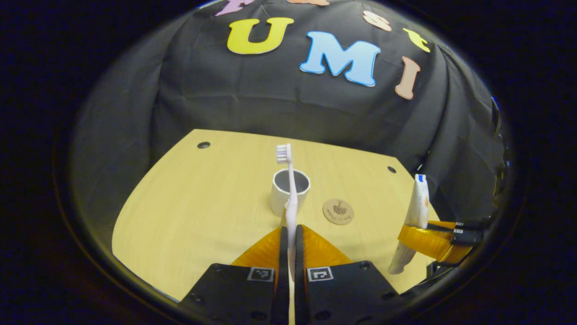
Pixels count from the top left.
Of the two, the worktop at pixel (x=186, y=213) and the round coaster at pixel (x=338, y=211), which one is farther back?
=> the round coaster
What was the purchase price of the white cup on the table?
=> The price of the cup cannot be determined from the photo.
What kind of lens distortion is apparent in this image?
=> Strong fisheye distortion.
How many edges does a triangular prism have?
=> Nine edges.
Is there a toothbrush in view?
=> Yes, there is.
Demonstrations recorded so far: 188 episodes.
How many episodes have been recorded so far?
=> 188 episodes.
